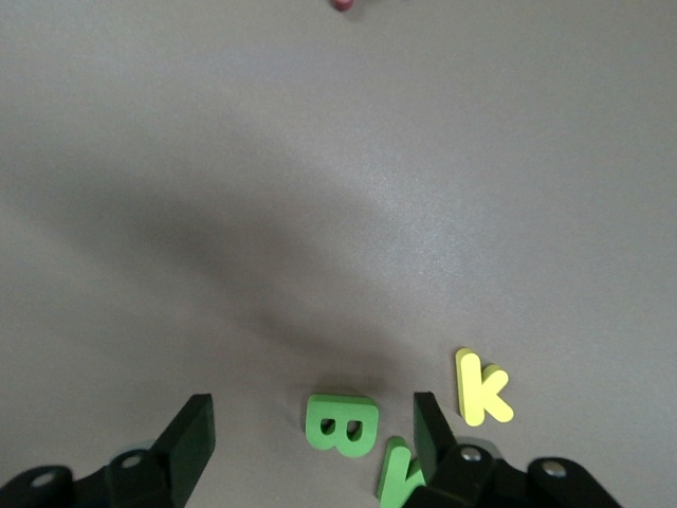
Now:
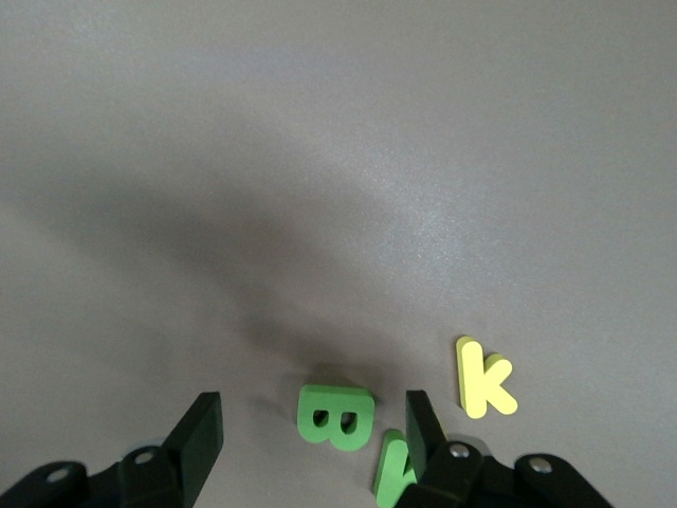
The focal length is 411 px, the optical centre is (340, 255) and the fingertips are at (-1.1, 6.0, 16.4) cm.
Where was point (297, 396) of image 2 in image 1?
[305, 405]
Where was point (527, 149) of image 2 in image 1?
[522, 172]
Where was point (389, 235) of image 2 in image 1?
[393, 253]
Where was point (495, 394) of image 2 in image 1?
[492, 403]
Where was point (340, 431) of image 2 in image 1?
[346, 438]
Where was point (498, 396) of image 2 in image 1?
[495, 405]
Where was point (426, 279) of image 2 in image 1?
[427, 295]
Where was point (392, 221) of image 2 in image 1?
[396, 240]
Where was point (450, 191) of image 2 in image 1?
[449, 211]
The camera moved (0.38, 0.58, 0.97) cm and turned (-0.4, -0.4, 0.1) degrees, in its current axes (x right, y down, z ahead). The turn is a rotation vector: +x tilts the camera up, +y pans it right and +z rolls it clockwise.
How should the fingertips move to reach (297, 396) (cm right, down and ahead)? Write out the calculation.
Same point in image 1: (305, 405)
Lens distortion: small
Without the rotation = (305, 405) rotated by (0.4, 0.4, -0.1) degrees = (308, 402)
Shift in x = 308 - 297 = 11 px
Pixels from centre = 308 - 340 = -32 px
Depth = (focal length * move right - pixels from centre * move ahead) / shift = (411 * 0.38 - (-32) * 0.97) / 11 = (156.18 - (-31.04)) / 11 = 187.22 / 11 = 17.0 cm
Right of the camera = (x - centre x) * depth / focal length = (297 - 340) * 17.0 / 411 = -1.8 cm
Down from the camera = (y - centre y) * depth / focal length = (396 - 255) * 17.0 / 411 = 5.8 cm
From the fingertips = (right, down, depth) - fingertips = (-1.8, 5.8, 17.0) - (-1.1, 6.0, 16.4) = (-0.7, -0.2, 0.6) cm
Between the fingers? maybe
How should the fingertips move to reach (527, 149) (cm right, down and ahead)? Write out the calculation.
Same point in image 1: (522, 172)
Lens distortion: small
Without the rotation = (522, 172) rotated by (0.4, 0.4, -0.1) degrees = (526, 168)
Shift in y = 168 - 149 = 19 px
Pixels from centre = 168 - 255 = -87 px
Depth = (focal length * move down - pixels from centre * move ahead) / shift = (411 * 0.58 - (-87) * 0.97) / 19 = (238.38 - (-84.39)) / 19 = 322.77 / 19 = 17.0 cm
Right of the camera = (x - centre x) * depth / focal length = (527 - 340) * 17.0 / 411 = 7.7 cm
Down from the camera = (y - centre y) * depth / focal length = (149 - 255) * 17.0 / 411 = -4.4 cm
From the fingertips = (right, down, depth) - fingertips = (7.7, -4.4, 17.0) - (-1.1, 6.0, 16.4) = (8.8, -10.4, 0.6) cm
Between the fingers? no
